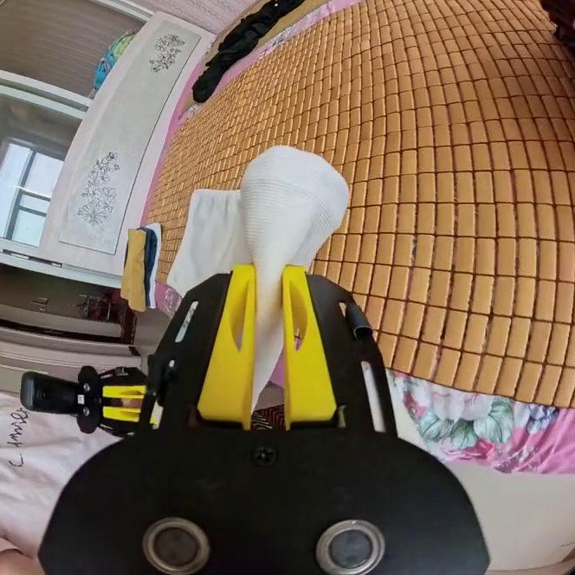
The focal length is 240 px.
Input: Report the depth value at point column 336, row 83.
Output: Around 0.403 m.
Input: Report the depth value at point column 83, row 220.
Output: Around 1.098 m.
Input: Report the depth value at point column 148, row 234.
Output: Around 0.908 m.
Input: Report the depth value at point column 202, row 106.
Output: Around 0.947 m.
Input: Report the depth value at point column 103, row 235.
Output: Around 1.203 m.
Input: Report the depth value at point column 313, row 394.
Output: Around 0.067 m.
